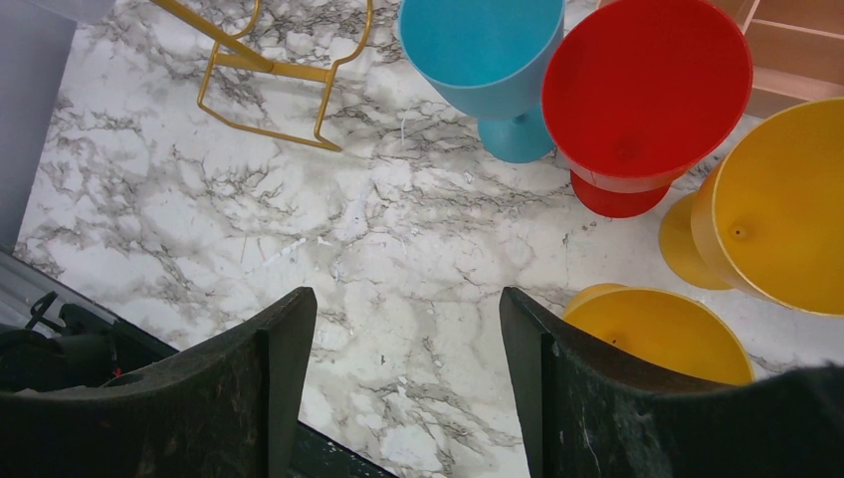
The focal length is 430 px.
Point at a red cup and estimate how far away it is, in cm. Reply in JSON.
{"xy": [649, 84], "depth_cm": 21.8}
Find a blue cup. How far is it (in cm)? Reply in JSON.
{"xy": [479, 44], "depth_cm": 27.3}
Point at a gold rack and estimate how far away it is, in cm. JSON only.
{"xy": [247, 60], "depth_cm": 41.2}
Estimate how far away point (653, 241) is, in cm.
32.9
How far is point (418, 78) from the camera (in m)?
0.407
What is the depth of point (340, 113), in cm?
43.4
